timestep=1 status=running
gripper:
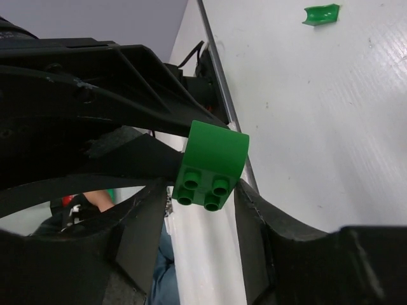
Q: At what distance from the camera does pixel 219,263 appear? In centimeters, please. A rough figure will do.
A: ~56cm
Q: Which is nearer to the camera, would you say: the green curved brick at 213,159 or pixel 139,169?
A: the green curved brick at 213,159
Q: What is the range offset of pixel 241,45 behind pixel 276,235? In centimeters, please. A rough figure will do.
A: ~37cm
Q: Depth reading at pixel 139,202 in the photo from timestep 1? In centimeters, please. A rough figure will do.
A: ~10cm
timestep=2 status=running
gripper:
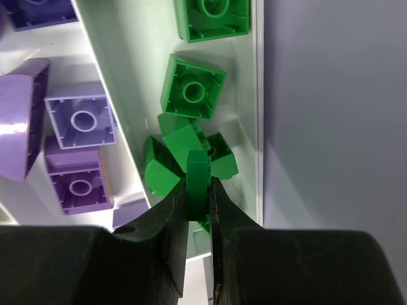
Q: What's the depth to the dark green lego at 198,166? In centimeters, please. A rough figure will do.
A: ~12cm
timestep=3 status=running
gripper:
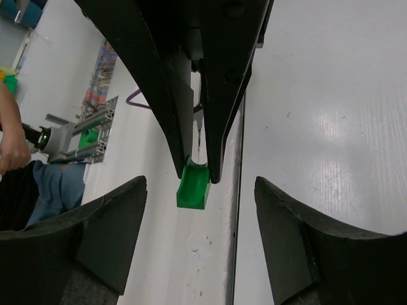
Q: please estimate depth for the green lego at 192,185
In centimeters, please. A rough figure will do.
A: ~14cm
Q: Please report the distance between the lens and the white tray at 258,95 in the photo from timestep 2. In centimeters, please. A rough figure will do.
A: ~15cm
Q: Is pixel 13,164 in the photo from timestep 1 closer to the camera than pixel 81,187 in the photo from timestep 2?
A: yes
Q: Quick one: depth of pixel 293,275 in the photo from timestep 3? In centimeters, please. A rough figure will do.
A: ~8cm
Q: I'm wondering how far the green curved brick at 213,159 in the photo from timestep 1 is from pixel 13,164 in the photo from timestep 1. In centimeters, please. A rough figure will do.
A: ~10cm
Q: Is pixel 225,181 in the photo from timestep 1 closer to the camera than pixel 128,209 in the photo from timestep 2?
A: yes
